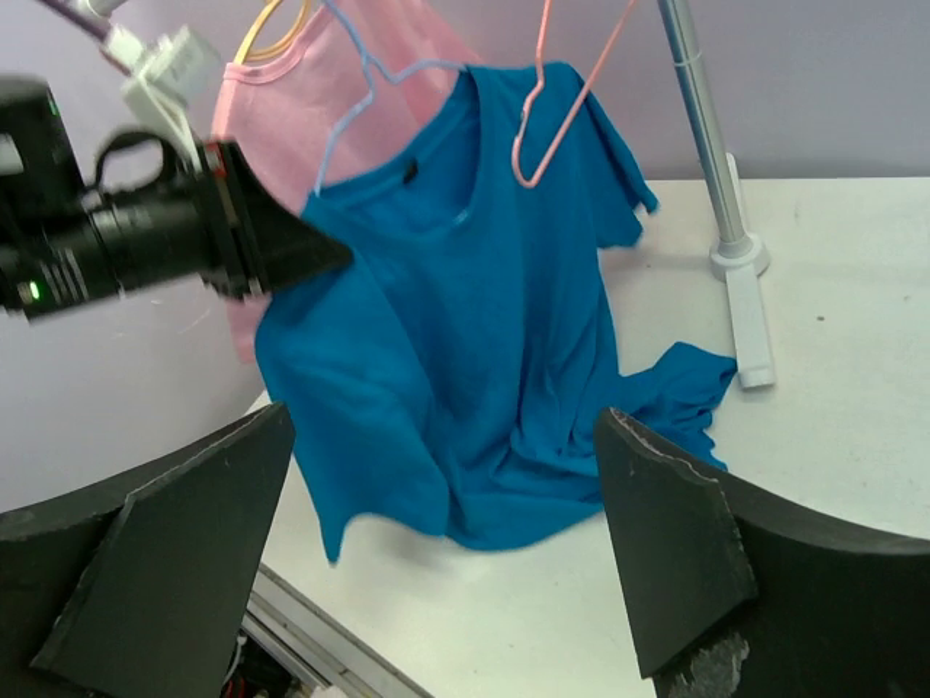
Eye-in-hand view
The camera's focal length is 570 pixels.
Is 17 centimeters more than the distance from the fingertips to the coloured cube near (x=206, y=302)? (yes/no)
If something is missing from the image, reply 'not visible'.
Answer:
not visible
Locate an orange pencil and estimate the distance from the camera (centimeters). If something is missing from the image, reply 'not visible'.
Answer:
not visible
distance left right from fingers to the t-shirt near (x=465, y=320)? Tell me briefly. If something is missing from the image, reply 'not visible'.
Answer:
Something like 0.5 centimeters to the right.
